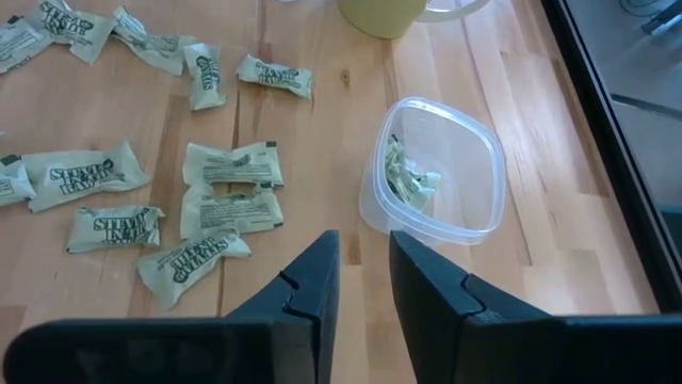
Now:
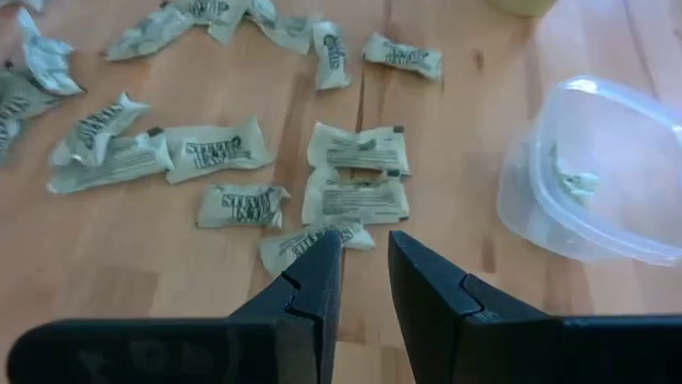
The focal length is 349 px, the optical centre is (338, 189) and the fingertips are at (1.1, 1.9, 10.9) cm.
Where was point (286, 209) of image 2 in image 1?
[163, 227]
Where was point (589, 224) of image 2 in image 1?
[417, 218]
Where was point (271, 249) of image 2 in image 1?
[149, 266]
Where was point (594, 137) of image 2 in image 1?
[434, 144]
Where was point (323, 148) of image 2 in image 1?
[198, 166]
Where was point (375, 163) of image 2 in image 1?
[250, 177]
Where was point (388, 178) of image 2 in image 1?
[261, 190]
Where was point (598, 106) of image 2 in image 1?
[430, 120]
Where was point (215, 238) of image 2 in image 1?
[89, 262]
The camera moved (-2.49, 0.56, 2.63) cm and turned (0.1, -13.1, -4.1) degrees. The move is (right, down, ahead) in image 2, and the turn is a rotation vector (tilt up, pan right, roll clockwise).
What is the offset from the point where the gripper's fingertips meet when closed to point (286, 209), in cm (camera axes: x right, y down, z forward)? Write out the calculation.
In image 1: (163, 227)
Lens distortion: small
Corrected for the turn = (163, 227) rotated by (-0.1, 13.1, 4.1) degrees = (252, 216)
Shift in x = 252 − 286 = -34 px
Pixels from centre = 252 − 338 = -86 px
Depth = (focal length × move right − pixels from centre × move ahead) ÷ shift = (349 × (-2.49) − (-86) × 2.63) ÷ (-34) = (-869.01 − (-226.18)) ÷ (-34) = -642.83 ÷ (-34) = 18.9 cm
Right of the camera = (x − centre x) × depth ÷ focal length = (286 − 338) × 18.9 ÷ 349 = -2.8 cm
Down from the camera = (y − centre y) × depth ÷ focal length = (209 − 189) × 18.9 ÷ 349 = 1.1 cm
Offset = (right, down, depth) − fingertips = (-2.8, 1.1, 18.9) − (1.1, 1.9, 10.9) = (-3.9, -0.8, 8.0) cm
Would the fingertips close on that exact spot? no
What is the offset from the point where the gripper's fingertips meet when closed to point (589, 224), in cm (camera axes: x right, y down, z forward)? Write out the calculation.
In image 1: (417, 218)
Lens distortion: small
Corrected for the turn = (417, 218) rotated by (-0.1, 13.1, 4.1) degrees = (504, 230)
Shift in x = 504 − 589 = -85 px
Pixels from centre = 504 − 338 = 166 px
Depth = (focal length × move right − pixels from centre × move ahead) ÷ shift = (349 × (-2.49) − 166 × 2.63) ÷ (-85) = (-869.01 − 436.58) ÷ (-85) = -1305.59 ÷ (-85) = 15.4 cm
Right of the camera = (x − centre x) × depth ÷ focal length = (589 − 338) × 15.4 ÷ 349 = 11.1 cm
Down from the camera = (y − centre y) × depth ÷ focal length = (224 − 189) × 15.4 ÷ 349 = 1.5 cm
Offset = (right, down, depth) − fingertips = (11.1, 1.5, 15.4) − (1.1, 1.9, 10.9) = (10.0, -0.4, 4.5) cm
Would the fingertips close on that exact spot? no
